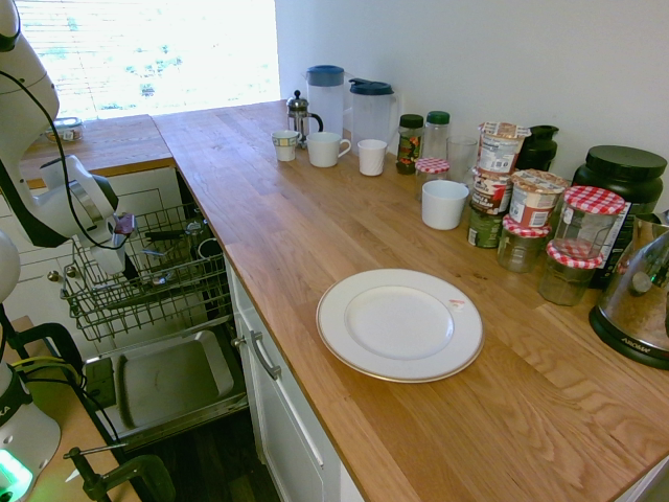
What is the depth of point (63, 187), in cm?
78.7
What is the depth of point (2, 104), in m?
0.629
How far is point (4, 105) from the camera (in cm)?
62.7
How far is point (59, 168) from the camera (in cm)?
81.8
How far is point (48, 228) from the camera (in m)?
0.748
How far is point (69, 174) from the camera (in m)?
0.814
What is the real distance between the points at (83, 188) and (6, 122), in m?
0.178
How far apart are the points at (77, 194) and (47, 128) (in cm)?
16.2
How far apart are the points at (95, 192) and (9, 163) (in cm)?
14.9
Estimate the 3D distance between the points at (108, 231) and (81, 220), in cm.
10.0
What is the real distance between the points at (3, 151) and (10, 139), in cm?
4.0
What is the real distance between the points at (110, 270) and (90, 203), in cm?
17.9
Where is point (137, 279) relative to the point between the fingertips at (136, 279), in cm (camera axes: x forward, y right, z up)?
-0.9, 0.7, 0.1
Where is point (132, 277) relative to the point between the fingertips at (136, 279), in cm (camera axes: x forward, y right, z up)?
-2.0, -0.1, 0.7
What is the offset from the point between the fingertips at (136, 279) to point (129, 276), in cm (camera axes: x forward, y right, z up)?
-2.6, -0.6, 1.0
